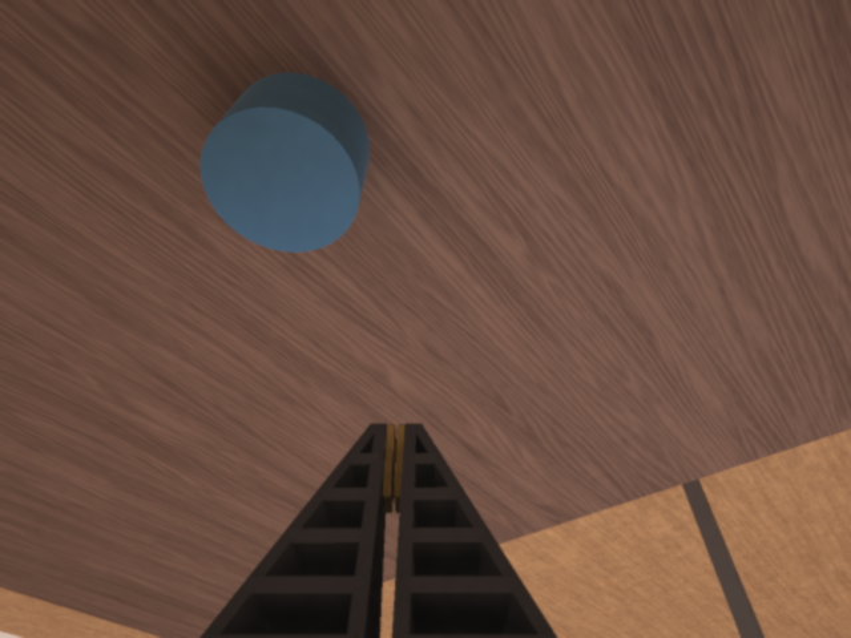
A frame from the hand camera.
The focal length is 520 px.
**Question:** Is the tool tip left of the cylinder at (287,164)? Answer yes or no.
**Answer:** No

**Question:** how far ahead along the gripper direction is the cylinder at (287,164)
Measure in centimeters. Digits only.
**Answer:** 8.3

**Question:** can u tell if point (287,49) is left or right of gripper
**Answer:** left

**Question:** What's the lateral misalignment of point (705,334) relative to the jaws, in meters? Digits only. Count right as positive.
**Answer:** 0.154

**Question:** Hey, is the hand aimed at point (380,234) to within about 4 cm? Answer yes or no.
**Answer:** Yes

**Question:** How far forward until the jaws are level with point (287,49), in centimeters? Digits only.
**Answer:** 11.8

